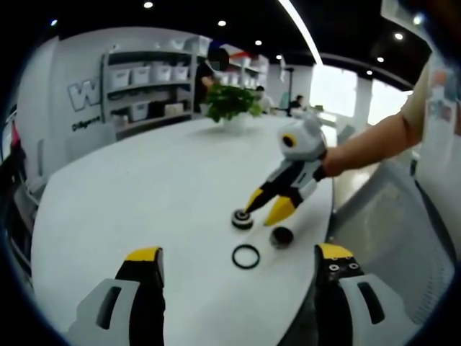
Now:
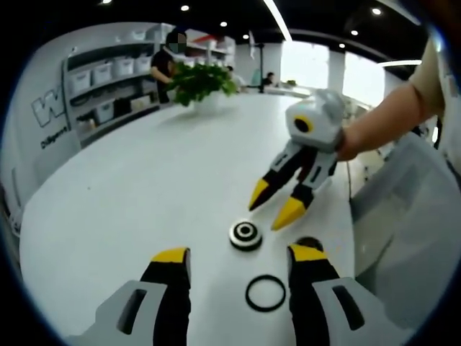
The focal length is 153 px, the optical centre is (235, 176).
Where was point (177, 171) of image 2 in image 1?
[203, 174]
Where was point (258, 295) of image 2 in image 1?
[240, 257]
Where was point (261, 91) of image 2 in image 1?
[289, 114]
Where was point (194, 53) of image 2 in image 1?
[229, 69]
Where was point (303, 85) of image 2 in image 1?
[330, 111]
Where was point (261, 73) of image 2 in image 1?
[289, 97]
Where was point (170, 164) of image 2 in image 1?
[198, 168]
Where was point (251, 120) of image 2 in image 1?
[270, 142]
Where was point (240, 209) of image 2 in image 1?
[243, 204]
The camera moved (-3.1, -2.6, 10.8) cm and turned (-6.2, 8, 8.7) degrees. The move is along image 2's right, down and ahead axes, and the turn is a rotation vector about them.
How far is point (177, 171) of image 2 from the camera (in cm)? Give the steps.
Match in image 1: (203, 174)
Lens distortion: small
With the camera's turn undone = (203, 174) rotated by (6.2, -8, -8.7) degrees = (178, 164)
Shift in y = 164 - 171 = -7 px, too small to triangulate
Estimated depth ≈ 32.8 cm
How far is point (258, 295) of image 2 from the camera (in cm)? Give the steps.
Match in image 1: (240, 257)
Lens distortion: too large to triangulate
Estimated depth ≈ 13.1 cm
